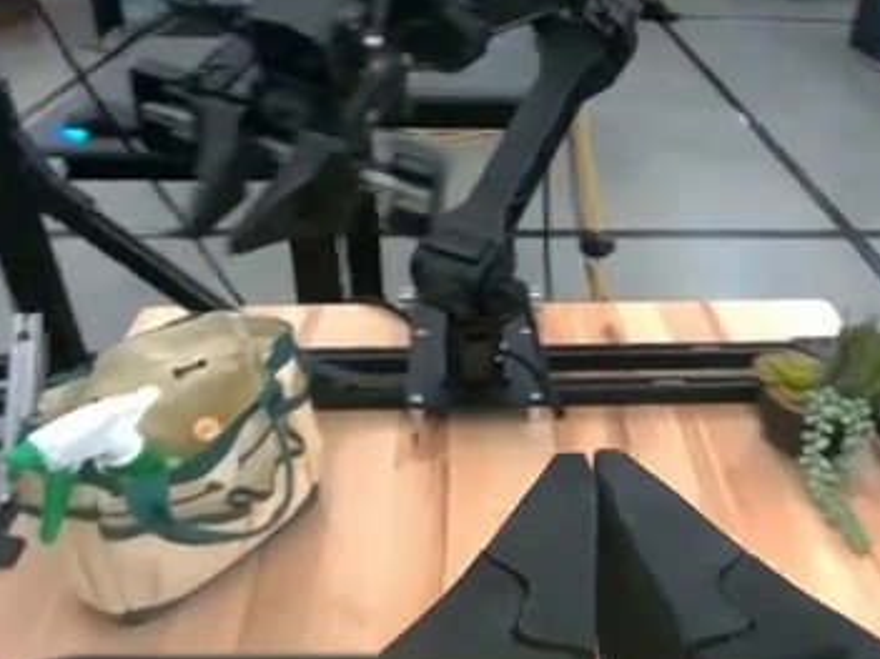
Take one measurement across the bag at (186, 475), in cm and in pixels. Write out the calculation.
Real size ≈ 17.9 cm
Edge pixels: (140, 336), (220, 576)
Size in pixels = √((220 − 140)² + (576 − 336)²) = 253 px
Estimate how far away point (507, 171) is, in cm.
70.7
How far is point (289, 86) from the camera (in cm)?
44.2
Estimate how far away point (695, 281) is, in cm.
276.1
